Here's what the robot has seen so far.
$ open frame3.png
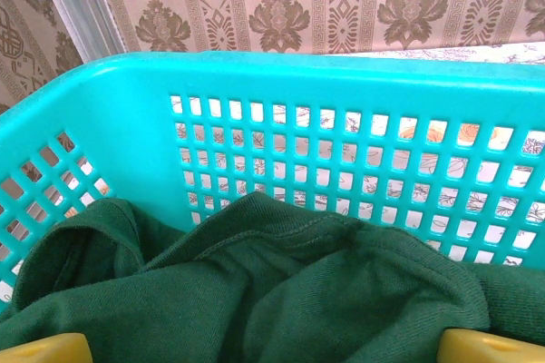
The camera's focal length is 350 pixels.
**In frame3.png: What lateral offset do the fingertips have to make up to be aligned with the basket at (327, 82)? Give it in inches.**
Right by 1.0 inches.

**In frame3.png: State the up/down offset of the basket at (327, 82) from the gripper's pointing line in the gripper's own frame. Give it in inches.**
Up by 2.3 inches.

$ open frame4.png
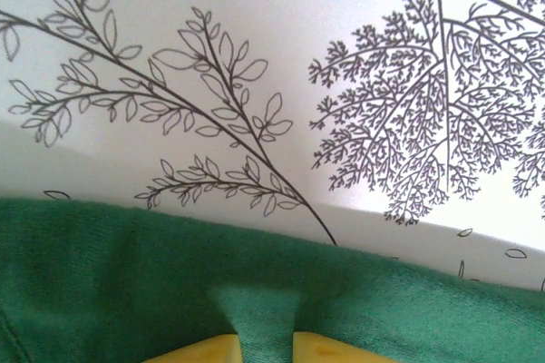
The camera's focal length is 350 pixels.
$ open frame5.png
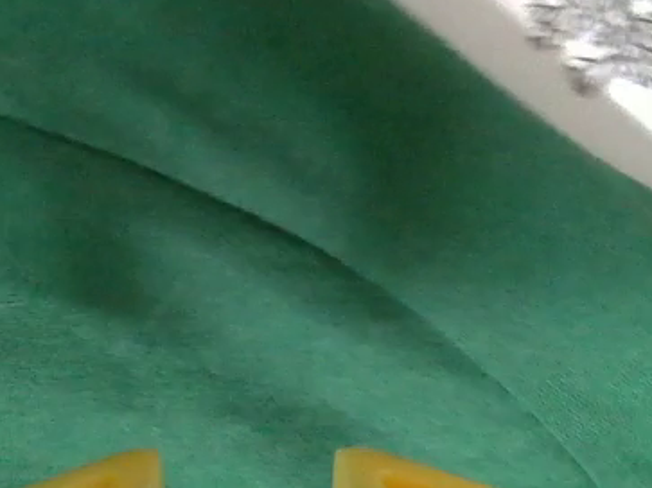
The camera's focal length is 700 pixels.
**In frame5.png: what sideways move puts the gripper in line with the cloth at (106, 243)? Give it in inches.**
Left by 0.8 inches.

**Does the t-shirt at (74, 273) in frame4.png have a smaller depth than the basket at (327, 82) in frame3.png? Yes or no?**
Yes.

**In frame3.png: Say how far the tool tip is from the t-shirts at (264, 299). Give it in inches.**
Approx. 1.5 inches.

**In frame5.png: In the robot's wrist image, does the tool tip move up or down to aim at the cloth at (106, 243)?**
Up.

